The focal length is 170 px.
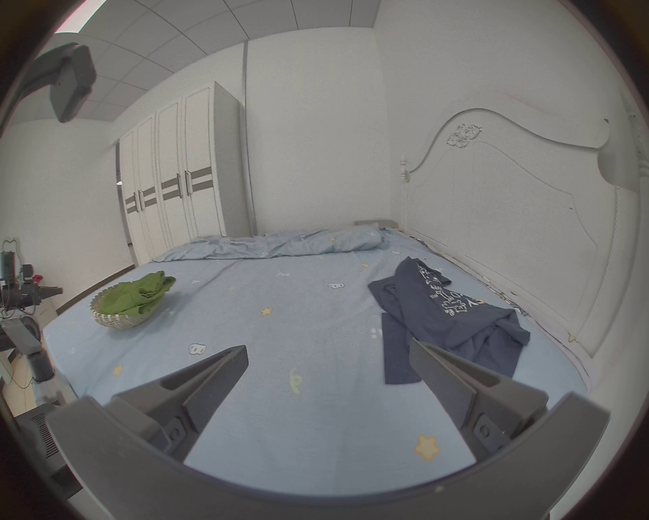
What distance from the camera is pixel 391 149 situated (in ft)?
5.044

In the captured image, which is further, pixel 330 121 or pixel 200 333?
pixel 330 121

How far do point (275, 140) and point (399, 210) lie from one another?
1.483 metres

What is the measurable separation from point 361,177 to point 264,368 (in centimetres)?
187.2

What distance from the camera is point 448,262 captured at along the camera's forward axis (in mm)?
670

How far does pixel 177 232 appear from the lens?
4.881 ft

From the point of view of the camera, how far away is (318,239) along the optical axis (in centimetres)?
96.7

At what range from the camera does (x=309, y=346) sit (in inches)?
13.39

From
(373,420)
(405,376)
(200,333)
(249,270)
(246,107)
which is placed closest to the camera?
(373,420)

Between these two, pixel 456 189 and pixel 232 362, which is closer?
pixel 232 362

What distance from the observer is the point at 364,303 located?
1.555ft

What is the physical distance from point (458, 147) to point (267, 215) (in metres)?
1.833

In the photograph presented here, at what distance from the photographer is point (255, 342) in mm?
350

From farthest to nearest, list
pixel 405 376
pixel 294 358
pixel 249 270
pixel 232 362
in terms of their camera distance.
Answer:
pixel 249 270 > pixel 294 358 > pixel 405 376 > pixel 232 362

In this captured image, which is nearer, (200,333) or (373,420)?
(373,420)

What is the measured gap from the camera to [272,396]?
23.4 centimetres

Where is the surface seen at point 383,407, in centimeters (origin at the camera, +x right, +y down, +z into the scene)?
(8.8, 21.7, 20.6)

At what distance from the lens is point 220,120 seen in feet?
3.954

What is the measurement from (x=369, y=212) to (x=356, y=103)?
1205 millimetres

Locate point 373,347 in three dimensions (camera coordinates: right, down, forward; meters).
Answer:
(0.099, 0.173, 0.322)

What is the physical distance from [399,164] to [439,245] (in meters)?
0.945

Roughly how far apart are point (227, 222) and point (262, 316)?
1.387m

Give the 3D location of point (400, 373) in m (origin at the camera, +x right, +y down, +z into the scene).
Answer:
(0.131, 0.191, 0.255)
